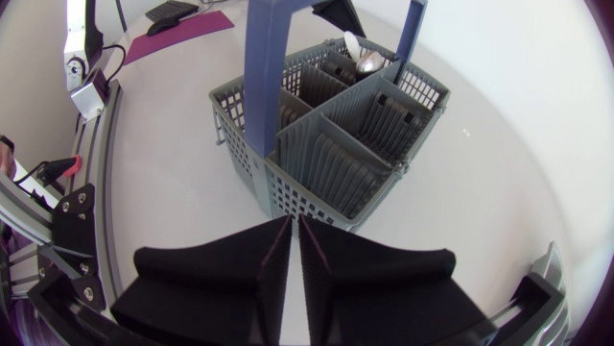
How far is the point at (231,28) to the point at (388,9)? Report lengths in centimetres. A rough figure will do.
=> 58 centimetres
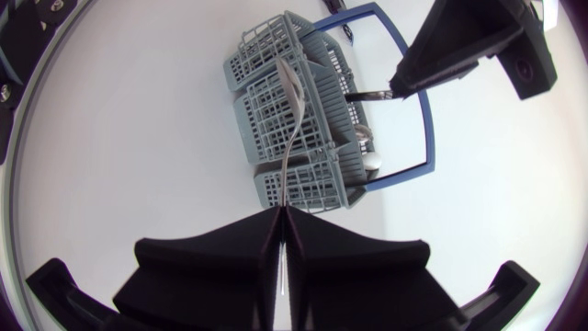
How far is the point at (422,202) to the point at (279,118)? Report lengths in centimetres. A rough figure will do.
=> 67 centimetres
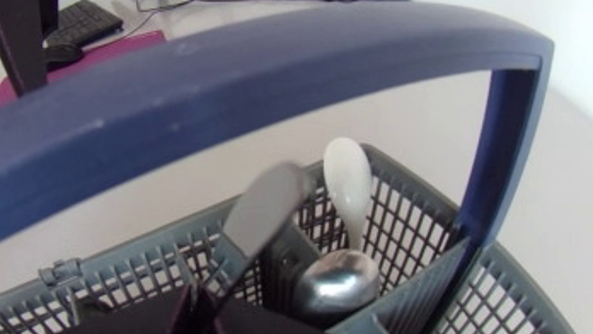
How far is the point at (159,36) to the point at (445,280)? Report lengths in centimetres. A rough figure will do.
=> 68 centimetres
